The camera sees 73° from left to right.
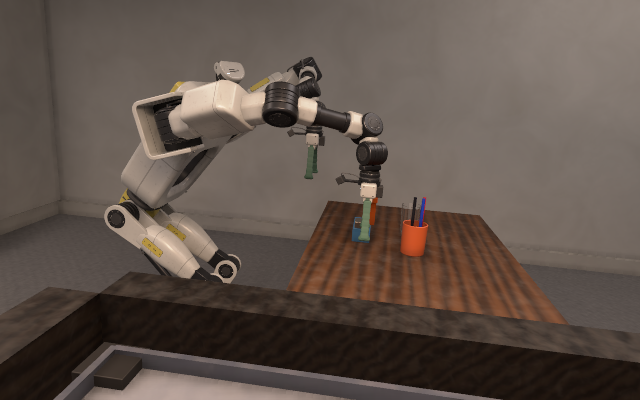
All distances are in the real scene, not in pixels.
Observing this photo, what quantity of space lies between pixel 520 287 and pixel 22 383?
1166mm

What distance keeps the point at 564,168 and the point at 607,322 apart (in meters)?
1.239

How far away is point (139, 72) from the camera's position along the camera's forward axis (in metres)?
3.660

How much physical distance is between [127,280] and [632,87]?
3.659 meters

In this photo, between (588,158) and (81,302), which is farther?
(588,158)

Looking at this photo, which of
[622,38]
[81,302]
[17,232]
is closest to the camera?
[81,302]

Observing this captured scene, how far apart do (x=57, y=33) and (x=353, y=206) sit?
10.741 feet

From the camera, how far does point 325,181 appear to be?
12.047ft

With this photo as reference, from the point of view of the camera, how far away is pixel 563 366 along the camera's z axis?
2.769 ft

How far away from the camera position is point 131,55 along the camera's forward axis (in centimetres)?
363.5

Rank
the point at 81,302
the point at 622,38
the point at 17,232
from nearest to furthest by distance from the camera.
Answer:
the point at 81,302
the point at 622,38
the point at 17,232

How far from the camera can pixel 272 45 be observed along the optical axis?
3.465 meters

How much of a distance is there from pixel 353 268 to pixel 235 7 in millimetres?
2879

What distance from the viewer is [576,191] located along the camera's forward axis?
3424mm

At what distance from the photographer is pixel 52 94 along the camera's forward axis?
3810 millimetres

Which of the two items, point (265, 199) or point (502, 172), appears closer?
point (502, 172)

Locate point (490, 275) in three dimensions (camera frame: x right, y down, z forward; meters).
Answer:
(0.501, 0.222, 1.274)

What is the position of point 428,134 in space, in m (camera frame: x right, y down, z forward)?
(0.868, -0.524, 3.470)

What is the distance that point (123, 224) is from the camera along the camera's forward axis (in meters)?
1.677

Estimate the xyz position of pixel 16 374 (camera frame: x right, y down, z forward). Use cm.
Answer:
(-51.3, 29.5, 73.3)

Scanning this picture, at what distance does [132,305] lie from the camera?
0.941 m

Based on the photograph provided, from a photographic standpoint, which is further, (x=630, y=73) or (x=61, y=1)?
(x=61, y=1)

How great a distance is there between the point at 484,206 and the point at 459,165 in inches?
15.79
